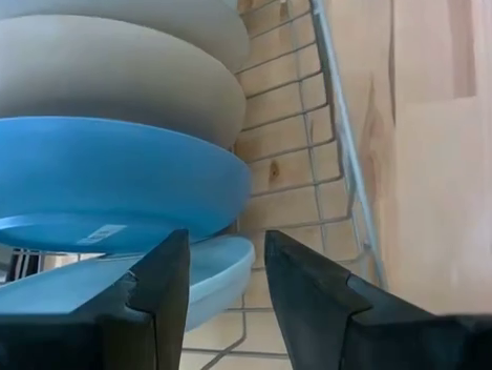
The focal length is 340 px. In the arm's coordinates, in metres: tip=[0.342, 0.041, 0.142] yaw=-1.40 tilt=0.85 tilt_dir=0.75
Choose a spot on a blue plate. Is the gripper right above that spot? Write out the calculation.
Blue plate: pixel (87, 185)
Spot straight below the gripper: (330, 274)
Error right in the image ≈ -0.060 m
Error up in the image ≈ 0.028 m
Image right, in the arm's axes = (cos(yaw), sin(yaw)) = (cos(-1.40), sin(-1.40)) = (0.170, -0.985)
Image up, in the arm's axes = (-sin(yaw), cos(yaw)) = (0.985, 0.170)
Move = error right · image right + error up · image up = -0.060 · (0.170, -0.985) + 0.028 · (0.985, 0.170) = (0.017, 0.064) m
Goal = tip + move = (0.342, 0.041) + (0.017, 0.064) = (0.359, 0.105) m
Distance to move = √(0.017² + 0.064²) = 0.066 m
Lined up (within 0.02 m)? 0.066 ≥ 0.02, so no
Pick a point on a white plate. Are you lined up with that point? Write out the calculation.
White plate: pixel (34, 65)
Spot straight below the gripper: (330, 274)
Error right in the image ≈ -0.072 m
Error up in the image ≈ 0.076 m
Image right, in the arm's axes = (cos(yaw), sin(yaw)) = (cos(-1.40), sin(-1.40)) = (0.170, -0.985)
Image up, in the arm's axes = (-sin(yaw), cos(yaw)) = (0.985, 0.170)
Move = error right · image right + error up · image up = -0.072 · (0.170, -0.985) + 0.076 · (0.985, 0.170) = (0.063, 0.084) m
Goal = tip + move = (0.342, 0.041) + (0.063, 0.084) = (0.405, 0.125) m
Distance to move = √(0.063² + 0.084²) = 0.105 m
Lined up (within 0.02 m)? 0.105 ≥ 0.02, so no
